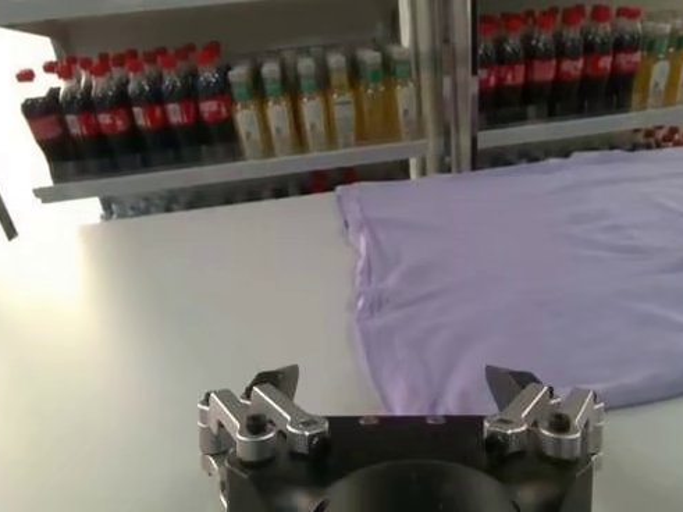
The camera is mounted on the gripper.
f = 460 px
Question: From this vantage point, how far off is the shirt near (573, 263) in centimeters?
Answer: 35.1 cm

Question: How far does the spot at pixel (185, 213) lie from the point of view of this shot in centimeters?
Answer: 54.9 cm

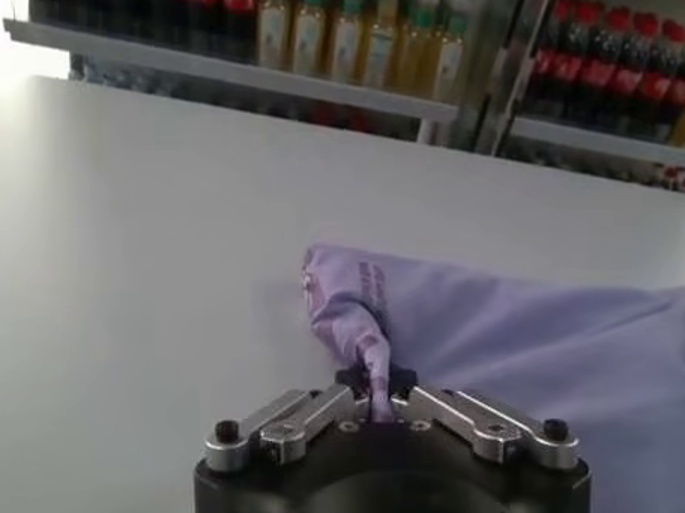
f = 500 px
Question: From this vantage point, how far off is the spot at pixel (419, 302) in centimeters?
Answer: 26.4 cm

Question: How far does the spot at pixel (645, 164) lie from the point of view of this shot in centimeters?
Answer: 140.2 cm

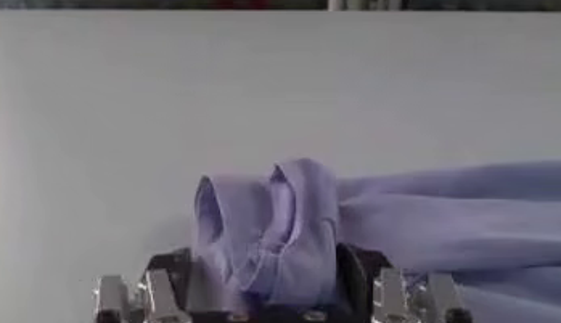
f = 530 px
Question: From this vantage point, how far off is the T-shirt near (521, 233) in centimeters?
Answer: 25.9 cm

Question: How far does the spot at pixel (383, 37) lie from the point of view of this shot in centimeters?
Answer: 51.2 cm

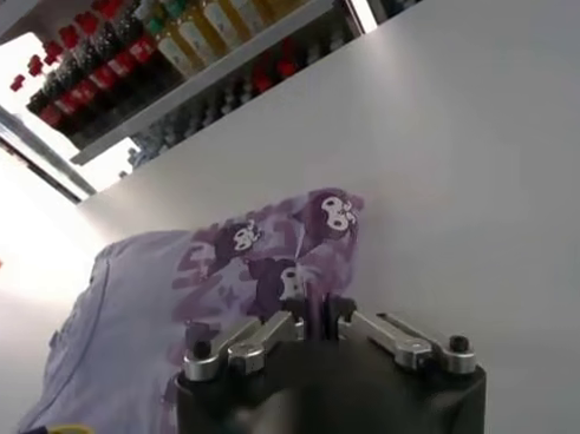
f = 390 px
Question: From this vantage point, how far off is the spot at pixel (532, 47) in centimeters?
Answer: 28.9 cm

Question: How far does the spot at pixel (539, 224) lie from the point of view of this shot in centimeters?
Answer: 19.9 cm

